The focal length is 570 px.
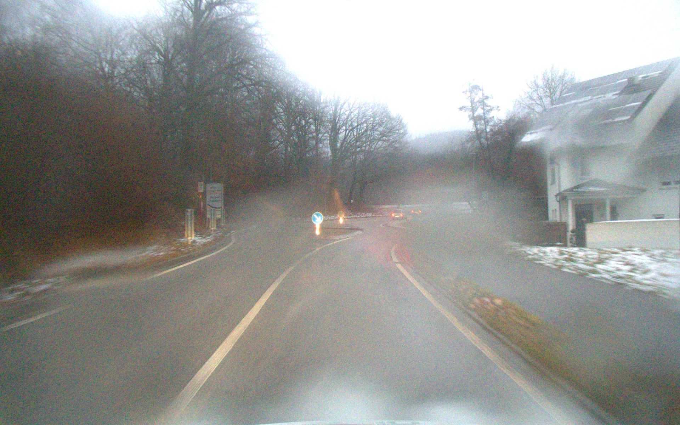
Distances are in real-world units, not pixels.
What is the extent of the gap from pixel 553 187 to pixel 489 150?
757 inches

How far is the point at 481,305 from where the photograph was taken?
8801mm

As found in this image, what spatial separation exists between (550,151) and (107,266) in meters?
29.7

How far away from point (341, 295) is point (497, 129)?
51.3 m

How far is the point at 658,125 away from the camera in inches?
1390

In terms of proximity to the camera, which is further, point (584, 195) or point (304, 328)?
point (584, 195)

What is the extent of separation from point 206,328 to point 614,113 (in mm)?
33656

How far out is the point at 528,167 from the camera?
60.5m

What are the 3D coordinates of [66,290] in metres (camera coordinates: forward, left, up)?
(9.61, 4.70, -1.31)

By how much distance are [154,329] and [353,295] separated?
3.87 meters

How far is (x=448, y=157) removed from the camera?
7343 cm

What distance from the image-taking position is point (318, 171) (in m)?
30.0

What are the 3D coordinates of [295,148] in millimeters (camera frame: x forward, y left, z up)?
(34218, 3011, 3468)

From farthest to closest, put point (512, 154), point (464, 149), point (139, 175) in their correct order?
point (464, 149) > point (512, 154) > point (139, 175)

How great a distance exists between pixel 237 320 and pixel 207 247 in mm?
12876

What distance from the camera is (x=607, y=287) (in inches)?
397

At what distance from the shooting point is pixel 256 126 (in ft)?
113

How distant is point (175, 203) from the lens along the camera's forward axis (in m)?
35.3

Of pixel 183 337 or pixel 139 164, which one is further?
pixel 139 164

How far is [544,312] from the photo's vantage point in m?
7.33

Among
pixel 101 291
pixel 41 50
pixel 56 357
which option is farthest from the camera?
pixel 41 50

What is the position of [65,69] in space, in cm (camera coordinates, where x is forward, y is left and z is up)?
(1493, 732, 347)

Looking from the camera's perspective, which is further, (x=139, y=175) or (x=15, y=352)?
(x=139, y=175)
